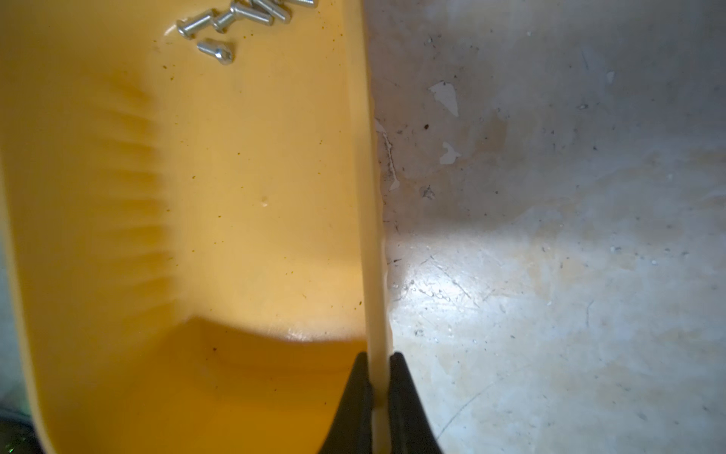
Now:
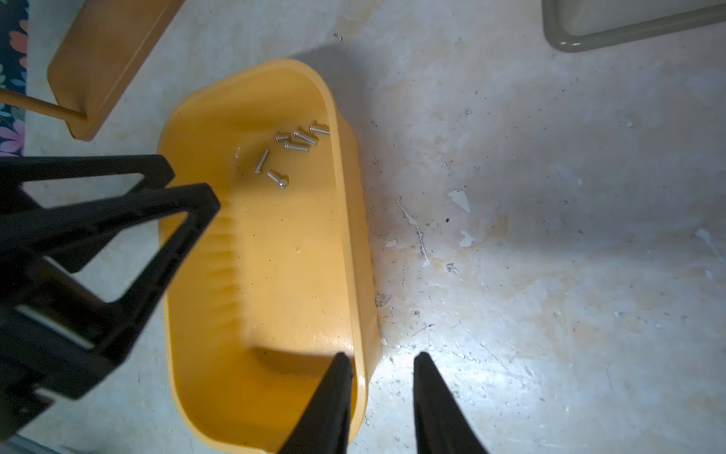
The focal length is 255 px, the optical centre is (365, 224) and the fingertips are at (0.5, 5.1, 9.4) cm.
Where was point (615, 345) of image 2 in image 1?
[602, 282]
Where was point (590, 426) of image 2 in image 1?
[557, 360]
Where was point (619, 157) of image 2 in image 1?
[671, 40]
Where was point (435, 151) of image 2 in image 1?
[417, 17]
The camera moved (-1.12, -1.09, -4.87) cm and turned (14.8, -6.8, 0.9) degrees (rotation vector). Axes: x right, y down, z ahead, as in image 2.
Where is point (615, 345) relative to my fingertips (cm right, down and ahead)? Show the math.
Match in image 1: (602, 282)
Lens distortion: small
Corrected for the turn = (602, 282) rotated by (-14.8, 6.8, -0.9) degrees = (699, 367)
Disparity in x = 699 - 615 = 84 px
Pixels from centre = 699 - 365 = 334 px
Depth = (focal length · move right - pixels from centre · move ahead) / disparity = (255 · (-1.12) - 334 · (-4.87)) / 84 = (-285.6 - (-1626.58)) / 84 = 1340.98 / 84 = 16.0 cm
Right of the camera ≈ 15.7 cm
Down from the camera ≈ 7.2 cm
Offset = (right, down, depth) - fingertips = (15.7, 7.2, 16.0) - (0.5, 5.1, 9.4) = (15.2, 2.1, 6.6) cm
Between the fingers? no
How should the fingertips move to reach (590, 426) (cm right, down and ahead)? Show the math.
Match in image 1: (557, 360)
Lens distortion: small
Corrected for the turn = (557, 360) rotated by (-14.8, 6.8, -0.9) degrees = (665, 482)
Disparity in x = 665 - 590 = 75 px
Pixels from centre = 665 - 365 = 300 px
Depth = (focal length · move right - pixels from centre · move ahead) / disparity = (255 · (-1.12) - 300 · (-4.87)) / 75 = (-285.6 - (-1461)) / 75 = 1175.4 / 75 = 15.7 cm
Right of the camera ≈ 13.9 cm
Down from the camera ≈ 11.7 cm
Offset = (right, down, depth) - fingertips = (13.9, 11.7, 15.7) - (0.5, 5.1, 9.4) = (13.4, 6.6, 6.3) cm
Between the fingers? no
